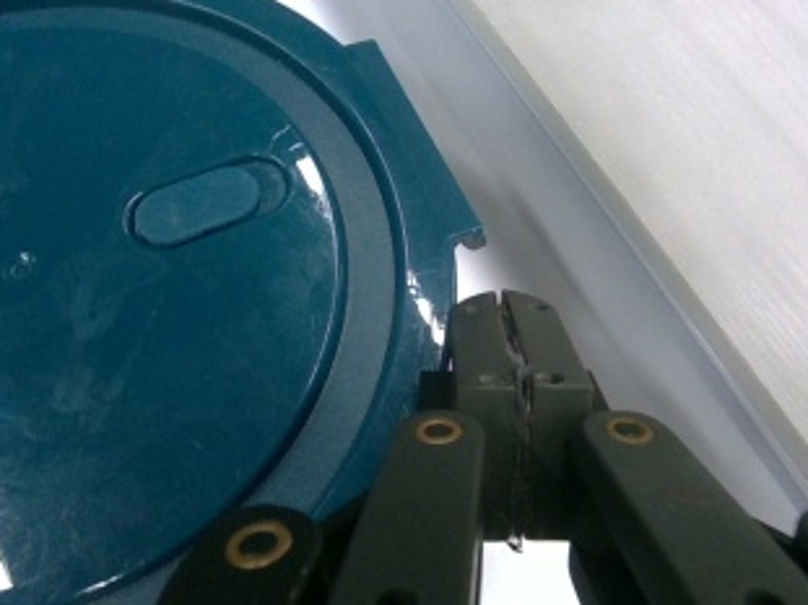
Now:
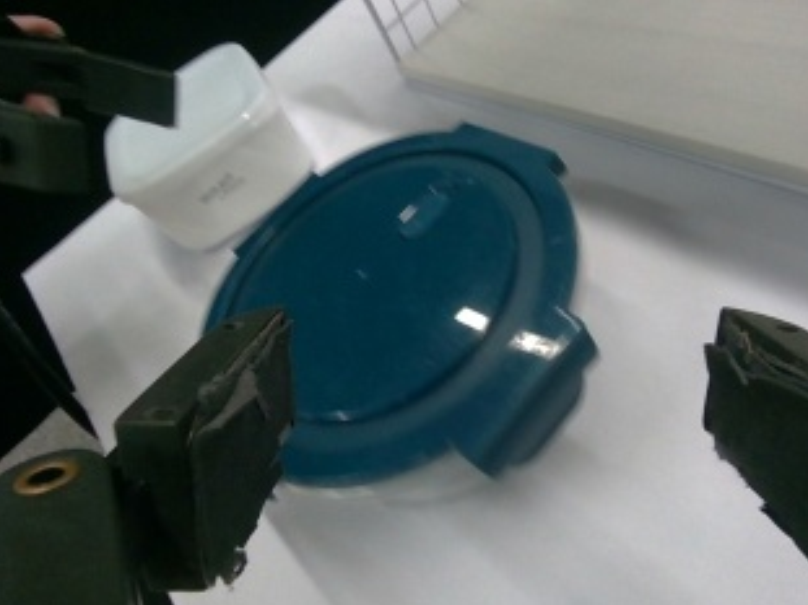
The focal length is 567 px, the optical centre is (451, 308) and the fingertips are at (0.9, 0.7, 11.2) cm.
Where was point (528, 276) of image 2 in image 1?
[318, 446]
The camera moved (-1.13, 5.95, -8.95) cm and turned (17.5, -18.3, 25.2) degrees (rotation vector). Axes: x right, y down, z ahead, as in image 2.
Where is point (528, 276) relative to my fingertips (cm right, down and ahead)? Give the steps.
Same point in image 1: (318, 446)
Lens distortion: small
With the camera's turn undone = (318, 446) rotated by (-17.5, 18.3, -25.2) degrees = (614, 655)
Disparity in y = 655 - 276 = 379 px
Pixels from centre = 655 - 308 = 347 px
Depth = (focal length × move down - pixels from centre × move ahead) / disparity = (567 × 5.95 - 347 × (-8.95)) / 379 = (3373.65 - (-3105.65)) / 379 = 6479.3 / 379 = 17.1 cm
Right of the camera = (x - centre x) × depth / focal length = (528 - 451) × 17.1 / 567 = 2.3 cm
Down from the camera = (y - centre y) × depth / focal length = (276 - 308) × 17.1 / 567 = -1.0 cm
From the fingertips = (right, down, depth) - fingertips = (2.3, -1.0, 17.1) - (0.9, 0.7, 11.2) = (1.4, -1.7, 5.9) cm
Between the fingers? no
